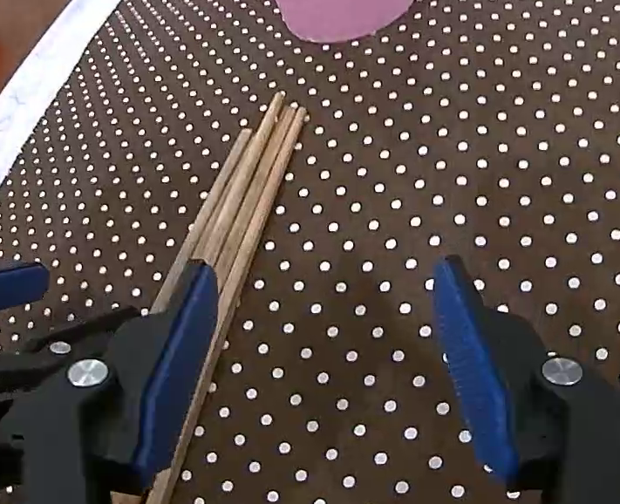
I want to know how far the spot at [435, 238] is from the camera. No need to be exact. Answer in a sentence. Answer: The camera depth at the spot at [435, 238] is 8 inches.
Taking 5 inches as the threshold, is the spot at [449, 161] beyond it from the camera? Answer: yes
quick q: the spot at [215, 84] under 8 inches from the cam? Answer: no
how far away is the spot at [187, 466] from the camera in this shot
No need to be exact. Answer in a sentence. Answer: Measured from the camera, the spot at [187, 466] is 7 inches away.
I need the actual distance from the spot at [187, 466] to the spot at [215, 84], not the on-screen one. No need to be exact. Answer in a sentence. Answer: The 3D distance between the spot at [187, 466] and the spot at [215, 84] comes to 8 inches.
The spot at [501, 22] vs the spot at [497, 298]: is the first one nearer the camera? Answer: no
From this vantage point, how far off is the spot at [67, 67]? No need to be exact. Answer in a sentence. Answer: The camera depth at the spot at [67, 67] is 14 inches.
